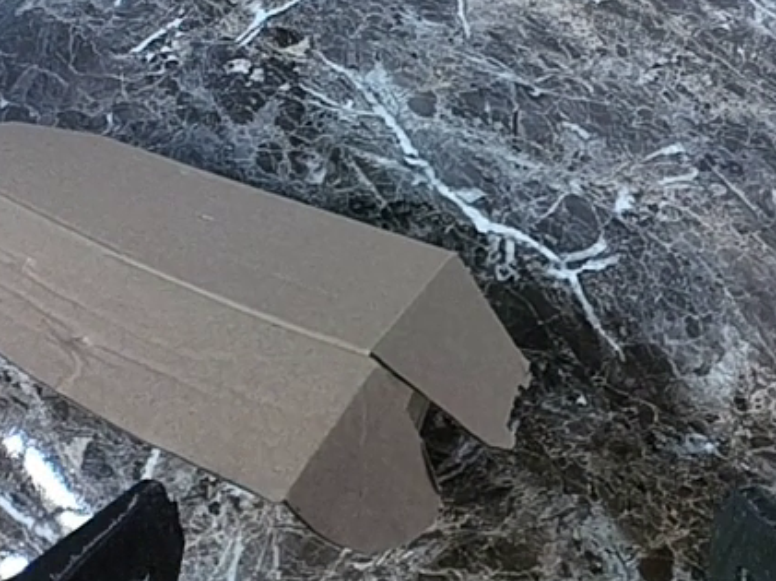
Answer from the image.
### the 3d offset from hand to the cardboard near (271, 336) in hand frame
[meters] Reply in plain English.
Head 0.041 m left, 0.000 m up and 0.052 m forward.

